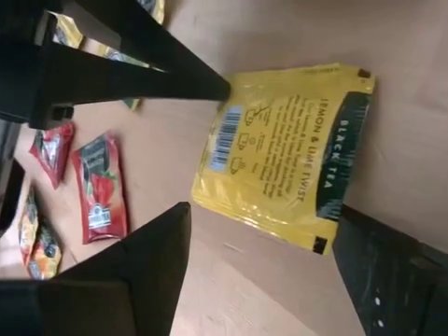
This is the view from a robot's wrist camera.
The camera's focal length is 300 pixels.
Alignment to the sachet, two components please: lateral and vertical. I need it in inches.
0.3 to the right; 0.9 up

How far is the sachet beyond where the jaws currently end, along the gripper axis? I need it in inches.
0.7

